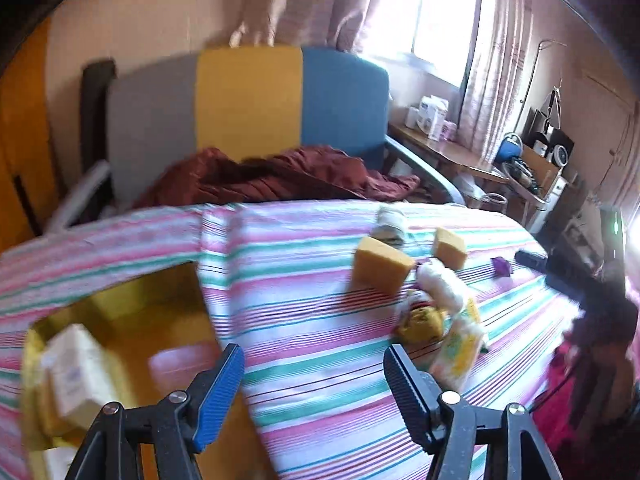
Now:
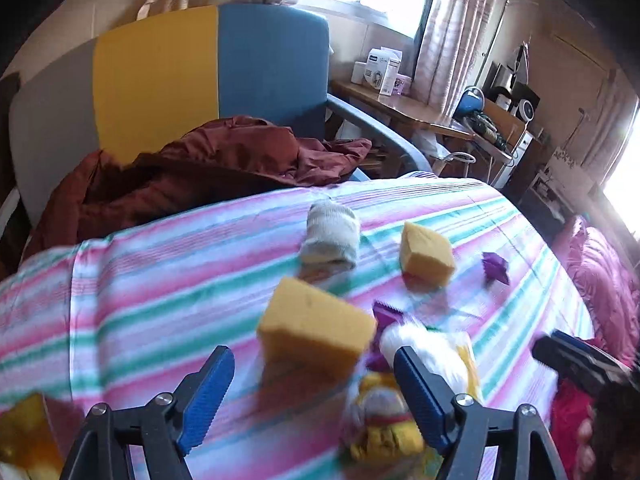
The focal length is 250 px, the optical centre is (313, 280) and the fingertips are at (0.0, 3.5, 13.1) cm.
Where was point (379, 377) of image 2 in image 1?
[417, 289]
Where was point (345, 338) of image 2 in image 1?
[399, 260]
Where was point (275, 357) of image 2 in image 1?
[357, 278]
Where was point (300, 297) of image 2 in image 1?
[375, 243]
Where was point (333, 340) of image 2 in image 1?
[393, 259]
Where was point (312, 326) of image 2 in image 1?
[382, 253]
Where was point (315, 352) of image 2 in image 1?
[382, 269]
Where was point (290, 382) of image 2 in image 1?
[364, 294]
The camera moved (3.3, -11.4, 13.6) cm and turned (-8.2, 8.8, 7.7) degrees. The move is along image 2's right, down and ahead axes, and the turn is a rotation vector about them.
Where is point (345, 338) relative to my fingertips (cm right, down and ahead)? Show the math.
In image 1: (399, 260)
Lens distortion: small
Without the rotation = (399, 260) rotated by (8.2, -8.8, -7.7) degrees = (354, 216)
Shift in y = 216 - 338 = -122 px
Pixels from centre = 216 - 280 = -64 px
Depth = (focal length · move down - pixels from centre · move ahead) / shift = (250 · (-11.4) - (-64) · 13.6) / (-122) = (-2850 - (-870.4)) / (-122) = -1979.6 / (-122) = 16.2 cm
Right of the camera = (x - centre x) · depth / focal length = (345 - 313) · 16.2 / 250 = 2.1 cm
Down from the camera = (y - centre y) · depth / focal length = (338 - 280) · 16.2 / 250 = 3.8 cm
From the fingertips = (right, down, depth) - fingertips = (2.1, 3.8, 16.2) - (0.0, 3.5, 13.1) = (2.1, 0.3, 3.1) cm
Between the fingers? no
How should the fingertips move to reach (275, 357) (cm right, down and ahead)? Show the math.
In image 1: (357, 278)
Lens distortion: small
Without the rotation = (357, 278) rotated by (8.2, -8.8, -7.7) degrees = (315, 239)
Shift in y = 239 - 357 = -118 px
Pixels from centre = 239 - 280 = -41 px
Depth = (focal length · move down - pixels from centre · move ahead) / shift = (250 · (-11.4) - (-41) · 13.6) / (-118) = (-2850 - (-557.6)) / (-118) = -2292.4 / (-118) = 19.4 cm
Right of the camera ≈ -3.1 cm
Down from the camera ≈ 6.2 cm
From the fingertips = (right, down, depth) - fingertips = (-3.1, 6.2, 19.4) - (0.0, 3.5, 13.1) = (-3.1, 2.7, 6.3) cm
Between the fingers? no
